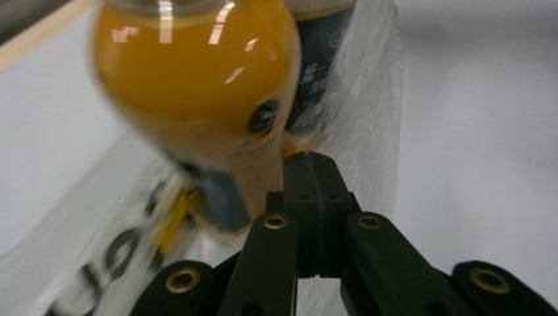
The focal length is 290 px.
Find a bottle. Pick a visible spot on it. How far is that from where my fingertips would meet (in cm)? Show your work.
Where the fingertips would meet: pixel (303, 177), depth ~ 11.4 cm
Bottle: pixel (196, 58), depth ~ 7.0 cm
Forward = object depth - fingertip depth = 7.0 - 11.4 = -4.4 cm
Right of the fingertips ~ -3.0 cm
Down from the fingertips ~ -3.2 cm
Total distance = sqrt(forward**2 + right**2 + down**2) = sqrt((-4.4)**2 + (-3.0)**2 + (-3.2)**2) = 6.2 cm
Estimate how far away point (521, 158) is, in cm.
20.3
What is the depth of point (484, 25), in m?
0.28
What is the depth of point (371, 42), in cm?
26.2
